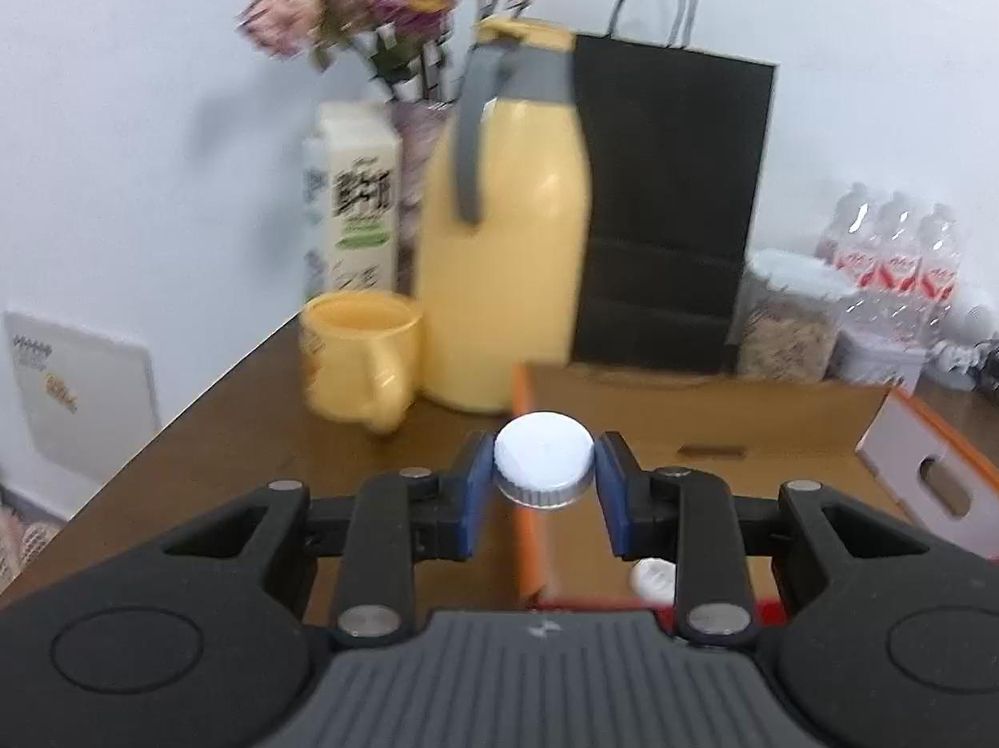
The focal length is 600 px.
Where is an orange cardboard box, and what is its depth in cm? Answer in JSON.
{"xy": [951, 486], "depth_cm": 35.1}
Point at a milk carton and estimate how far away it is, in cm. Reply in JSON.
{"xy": [351, 206], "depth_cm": 51.9}
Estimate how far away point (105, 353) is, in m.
0.799
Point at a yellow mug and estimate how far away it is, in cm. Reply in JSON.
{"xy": [359, 362], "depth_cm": 41.7}
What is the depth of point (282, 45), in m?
0.432
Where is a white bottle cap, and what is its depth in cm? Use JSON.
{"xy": [545, 459], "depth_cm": 13.5}
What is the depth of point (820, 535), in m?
0.077
